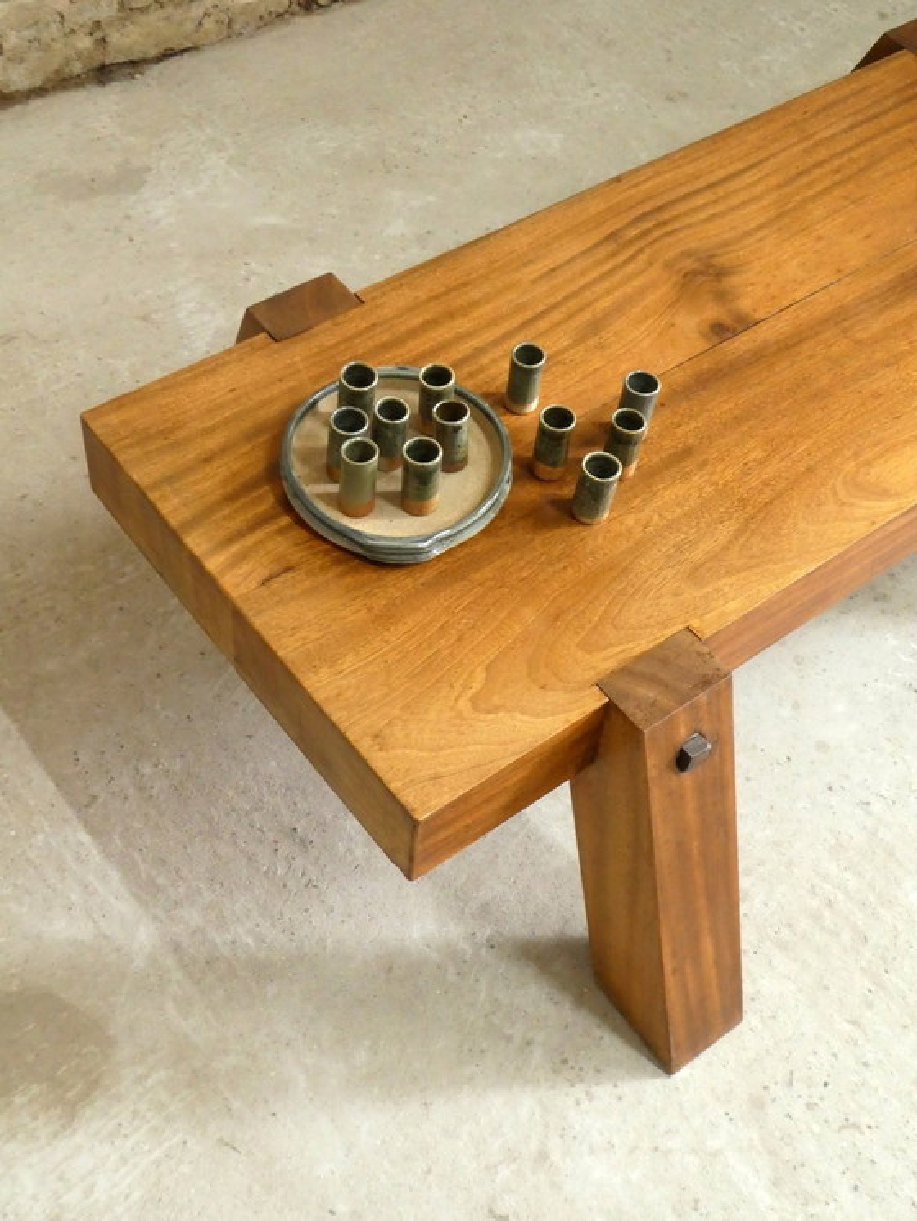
Between the spot at (7,506) and the plate rim at (380,540), the nearer to the camera turns out to be the plate rim at (380,540).
The distance between the lens and the spot at (148,855) is 244 centimetres.
The plate rim at (380,540) lies at a distance from the spot at (148,855) of about 59 centimetres.
Given the spot at (446,822) and the spot at (546,274), the farther one from the lens is the spot at (546,274).
